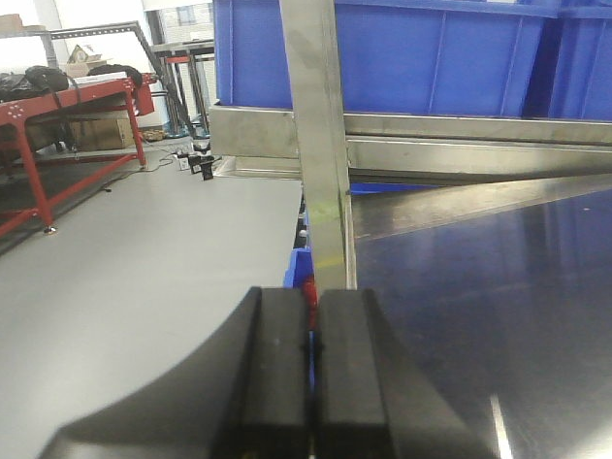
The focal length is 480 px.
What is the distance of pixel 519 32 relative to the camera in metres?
0.64

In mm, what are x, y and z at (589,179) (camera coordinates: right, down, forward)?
(373, -67, 642)

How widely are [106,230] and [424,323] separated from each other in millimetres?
2521

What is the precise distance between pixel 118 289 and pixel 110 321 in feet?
0.79

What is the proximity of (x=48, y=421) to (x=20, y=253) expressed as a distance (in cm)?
132.5

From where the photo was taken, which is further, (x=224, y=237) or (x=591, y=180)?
(x=224, y=237)

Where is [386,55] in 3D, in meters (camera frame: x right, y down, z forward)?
(0.110, -0.237, 0.647)

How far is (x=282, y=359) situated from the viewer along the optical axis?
0.09 m

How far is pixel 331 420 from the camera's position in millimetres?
73

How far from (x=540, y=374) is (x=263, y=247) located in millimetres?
1951

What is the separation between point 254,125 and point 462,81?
29.5cm

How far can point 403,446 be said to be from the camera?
6.5cm

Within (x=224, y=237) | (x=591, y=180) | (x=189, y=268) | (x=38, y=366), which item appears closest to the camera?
(x=591, y=180)

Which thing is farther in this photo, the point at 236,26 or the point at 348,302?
the point at 236,26

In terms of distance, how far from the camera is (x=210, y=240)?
232.1 cm

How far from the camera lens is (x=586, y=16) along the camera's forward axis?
62.7 centimetres

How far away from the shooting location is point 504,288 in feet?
1.32

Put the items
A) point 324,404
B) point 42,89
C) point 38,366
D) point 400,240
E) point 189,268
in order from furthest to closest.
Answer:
point 42,89
point 189,268
point 38,366
point 400,240
point 324,404

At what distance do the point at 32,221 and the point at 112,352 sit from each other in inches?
60.56

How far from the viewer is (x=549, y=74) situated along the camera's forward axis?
693mm

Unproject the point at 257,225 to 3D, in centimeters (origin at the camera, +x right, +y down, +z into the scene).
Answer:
(-25.1, -2.0, 247.0)

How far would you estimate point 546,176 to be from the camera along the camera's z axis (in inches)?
25.80

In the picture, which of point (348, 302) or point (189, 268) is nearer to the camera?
point (348, 302)
